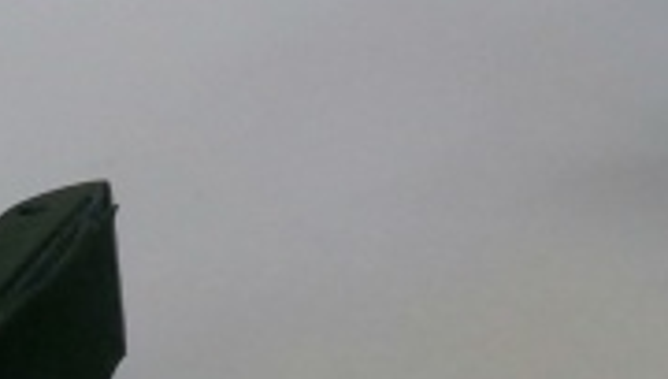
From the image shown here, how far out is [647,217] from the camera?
0.307 metres

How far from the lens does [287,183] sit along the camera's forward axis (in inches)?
11.96

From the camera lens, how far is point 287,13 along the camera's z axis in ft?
1.362

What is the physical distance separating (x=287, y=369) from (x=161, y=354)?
1.44 inches

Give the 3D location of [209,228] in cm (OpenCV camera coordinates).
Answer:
(-4.3, 1.3, 28.0)

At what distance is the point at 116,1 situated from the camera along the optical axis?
0.407 metres

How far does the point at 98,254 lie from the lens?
0.087m

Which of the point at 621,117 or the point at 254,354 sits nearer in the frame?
the point at 254,354

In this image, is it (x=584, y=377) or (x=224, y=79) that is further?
(x=224, y=79)

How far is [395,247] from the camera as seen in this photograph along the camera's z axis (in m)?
0.280

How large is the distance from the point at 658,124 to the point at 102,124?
24.3 centimetres

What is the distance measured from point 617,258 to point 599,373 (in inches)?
2.24

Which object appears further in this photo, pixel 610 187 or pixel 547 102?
pixel 547 102

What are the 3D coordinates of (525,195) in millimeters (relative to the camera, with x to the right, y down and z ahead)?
(74, 2, 311)

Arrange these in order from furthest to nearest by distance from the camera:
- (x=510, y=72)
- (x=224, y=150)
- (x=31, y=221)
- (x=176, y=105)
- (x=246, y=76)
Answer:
(x=510, y=72), (x=246, y=76), (x=176, y=105), (x=224, y=150), (x=31, y=221)

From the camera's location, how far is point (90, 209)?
0.088 meters

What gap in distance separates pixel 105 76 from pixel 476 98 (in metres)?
0.165

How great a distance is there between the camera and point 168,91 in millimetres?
346

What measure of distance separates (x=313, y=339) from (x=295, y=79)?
0.152m

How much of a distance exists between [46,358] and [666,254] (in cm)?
25.9

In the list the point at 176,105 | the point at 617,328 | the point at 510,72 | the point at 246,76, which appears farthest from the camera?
the point at 510,72

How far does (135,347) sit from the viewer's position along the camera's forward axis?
237mm

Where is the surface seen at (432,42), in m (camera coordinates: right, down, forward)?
(0.050, -0.074, 0.403)
